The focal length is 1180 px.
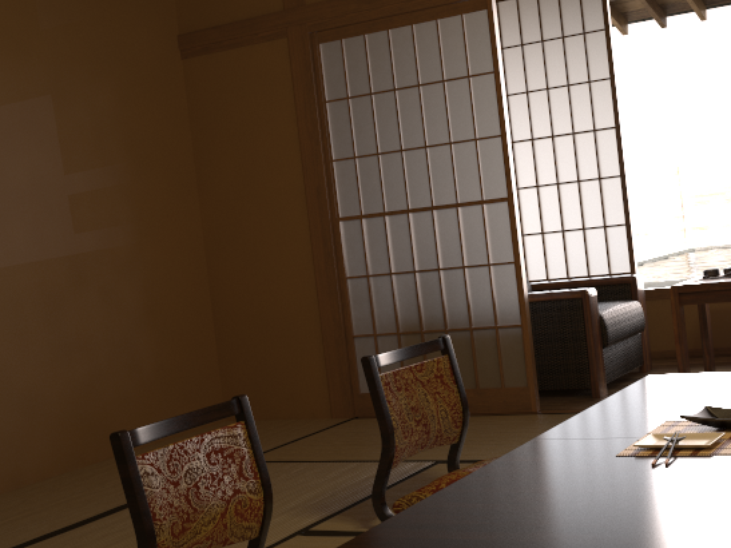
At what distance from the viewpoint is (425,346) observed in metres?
3.93

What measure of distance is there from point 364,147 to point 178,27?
11.7ft

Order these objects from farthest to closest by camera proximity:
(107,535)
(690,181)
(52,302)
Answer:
(690,181), (52,302), (107,535)

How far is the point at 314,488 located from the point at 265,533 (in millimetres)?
1354

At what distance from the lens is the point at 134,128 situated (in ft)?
19.5

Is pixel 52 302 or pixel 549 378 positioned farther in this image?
pixel 549 378

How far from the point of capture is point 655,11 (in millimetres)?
8166

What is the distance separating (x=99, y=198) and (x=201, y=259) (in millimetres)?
785

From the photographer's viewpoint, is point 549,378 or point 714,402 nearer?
point 714,402

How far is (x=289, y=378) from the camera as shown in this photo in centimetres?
615

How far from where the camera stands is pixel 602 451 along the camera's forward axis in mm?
2737

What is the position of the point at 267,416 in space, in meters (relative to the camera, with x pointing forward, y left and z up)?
(6.24, 0.51, -0.75)

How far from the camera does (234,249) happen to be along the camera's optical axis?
625 centimetres

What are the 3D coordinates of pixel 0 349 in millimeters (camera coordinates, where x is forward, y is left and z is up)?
(5127, 1553, -322)

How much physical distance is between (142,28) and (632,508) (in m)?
4.53

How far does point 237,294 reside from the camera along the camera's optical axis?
6.27 m

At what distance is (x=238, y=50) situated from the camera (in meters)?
6.13

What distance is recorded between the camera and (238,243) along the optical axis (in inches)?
246

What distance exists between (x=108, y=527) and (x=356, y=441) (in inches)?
55.1

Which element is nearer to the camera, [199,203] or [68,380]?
[68,380]

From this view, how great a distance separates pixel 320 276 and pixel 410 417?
2.29 m

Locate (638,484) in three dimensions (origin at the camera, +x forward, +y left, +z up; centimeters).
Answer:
(237, -55, -43)

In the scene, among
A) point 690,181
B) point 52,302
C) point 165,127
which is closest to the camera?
point 52,302
